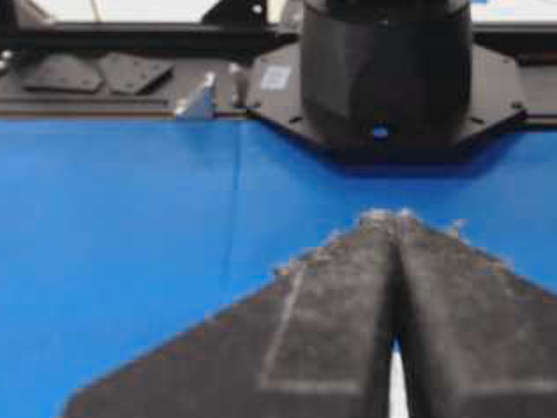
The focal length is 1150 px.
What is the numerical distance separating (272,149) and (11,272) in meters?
0.202

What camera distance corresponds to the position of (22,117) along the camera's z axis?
2.728 feet

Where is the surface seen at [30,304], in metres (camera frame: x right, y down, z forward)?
(-0.134, 0.052, 0.633)

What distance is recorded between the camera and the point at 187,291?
637 millimetres

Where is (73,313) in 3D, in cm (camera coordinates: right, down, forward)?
(-11.0, 5.6, 62.4)

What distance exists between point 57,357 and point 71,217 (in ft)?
0.447

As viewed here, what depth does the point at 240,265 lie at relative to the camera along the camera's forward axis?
2.157 feet

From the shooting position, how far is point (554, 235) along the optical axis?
0.671 m

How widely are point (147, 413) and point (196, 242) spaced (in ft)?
1.956

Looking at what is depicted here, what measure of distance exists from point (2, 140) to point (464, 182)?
31.6 cm

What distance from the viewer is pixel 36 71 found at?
89.7 centimetres

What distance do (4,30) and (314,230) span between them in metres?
0.385

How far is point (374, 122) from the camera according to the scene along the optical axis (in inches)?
29.87

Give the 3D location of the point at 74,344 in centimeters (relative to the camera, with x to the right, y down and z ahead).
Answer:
(-10.5, 7.0, 60.1)

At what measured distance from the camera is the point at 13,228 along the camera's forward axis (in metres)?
0.701

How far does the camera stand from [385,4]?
73.0cm

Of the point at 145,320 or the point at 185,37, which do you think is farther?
the point at 185,37

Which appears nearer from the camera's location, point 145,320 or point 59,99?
point 145,320

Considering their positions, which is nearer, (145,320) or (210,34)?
(145,320)

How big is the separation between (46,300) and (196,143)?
0.191m

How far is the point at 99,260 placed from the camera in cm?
66.7
